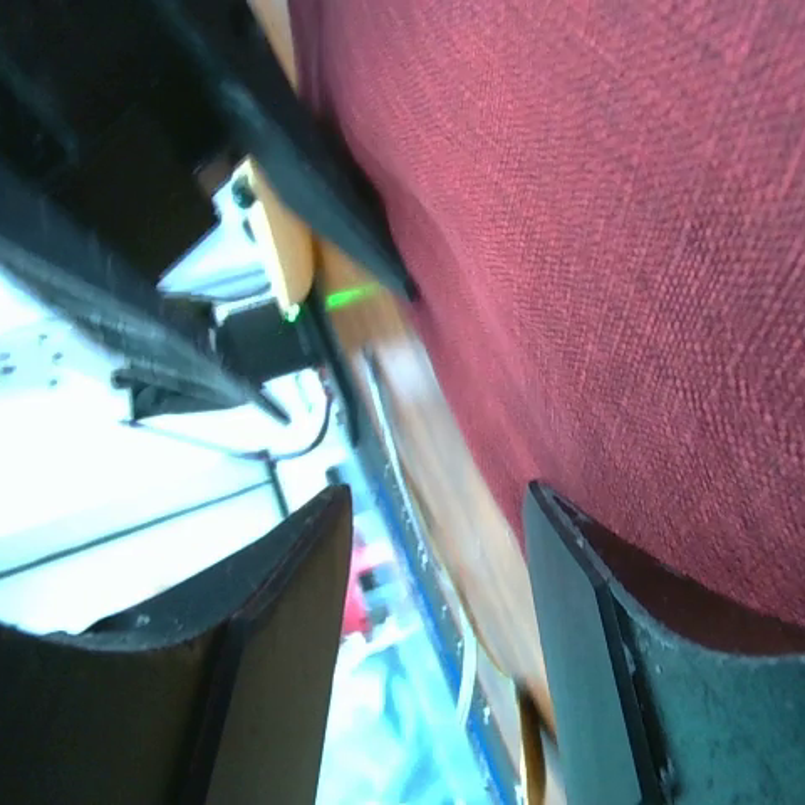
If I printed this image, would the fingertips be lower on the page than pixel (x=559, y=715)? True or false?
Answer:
False.
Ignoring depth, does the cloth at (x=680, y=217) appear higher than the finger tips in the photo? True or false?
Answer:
True.
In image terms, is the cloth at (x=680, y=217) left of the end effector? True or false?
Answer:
False.
